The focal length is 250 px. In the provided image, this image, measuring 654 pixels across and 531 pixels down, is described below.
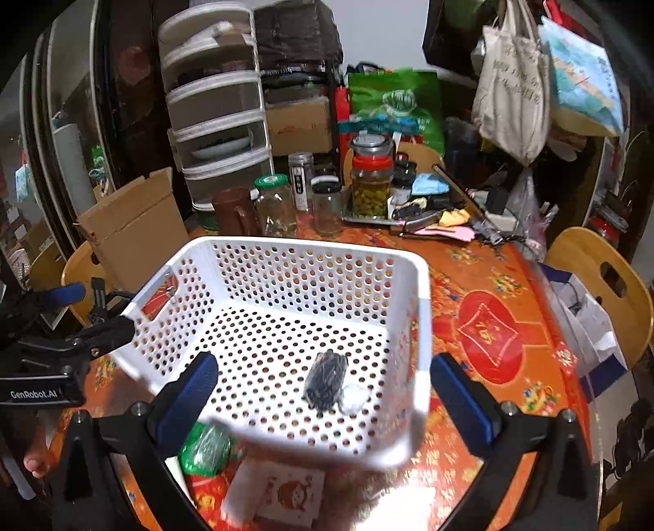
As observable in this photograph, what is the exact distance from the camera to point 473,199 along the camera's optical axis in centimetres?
48.3

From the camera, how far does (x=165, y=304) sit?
27.2 centimetres

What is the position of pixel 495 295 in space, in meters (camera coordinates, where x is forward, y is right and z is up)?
(0.357, 0.291, -0.026)

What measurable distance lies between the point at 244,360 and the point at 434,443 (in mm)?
250

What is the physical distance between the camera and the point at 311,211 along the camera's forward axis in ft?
1.952

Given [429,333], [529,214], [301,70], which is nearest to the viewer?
[429,333]

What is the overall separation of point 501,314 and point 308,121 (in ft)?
2.743

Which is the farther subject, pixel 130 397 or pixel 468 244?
pixel 468 244

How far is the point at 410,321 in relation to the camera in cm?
22.2

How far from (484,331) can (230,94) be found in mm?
641

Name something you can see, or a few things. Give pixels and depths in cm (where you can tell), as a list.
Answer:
- small white soft ball [353,399]: 23.9 cm
- white packet [280,496]
- brown mug [234,213]: 46.3 cm
- white perforated basket [417,327]: 19.5 cm
- green soft packet [206,447]: 19.9 cm

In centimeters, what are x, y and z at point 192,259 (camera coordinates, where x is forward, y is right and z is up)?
(31.1, -18.2, 2.9)

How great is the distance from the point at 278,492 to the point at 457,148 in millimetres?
1156

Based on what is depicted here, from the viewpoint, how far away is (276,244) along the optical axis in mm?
294

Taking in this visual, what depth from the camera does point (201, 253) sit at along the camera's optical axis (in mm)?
320

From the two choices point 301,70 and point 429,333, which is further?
point 301,70

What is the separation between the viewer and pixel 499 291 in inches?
14.25

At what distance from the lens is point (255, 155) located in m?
0.513
